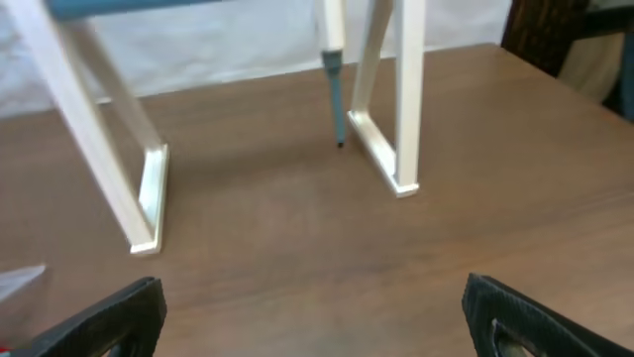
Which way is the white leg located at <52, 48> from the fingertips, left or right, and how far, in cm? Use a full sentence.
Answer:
For the fingers to line up with the white leg located at <52, 48>, the hand should shift 18.9 centimeters left.
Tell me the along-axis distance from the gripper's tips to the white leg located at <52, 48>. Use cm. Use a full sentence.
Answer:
The approach depth from the fingertips to the white leg located at <52, 48> is about 16.8 centimeters.
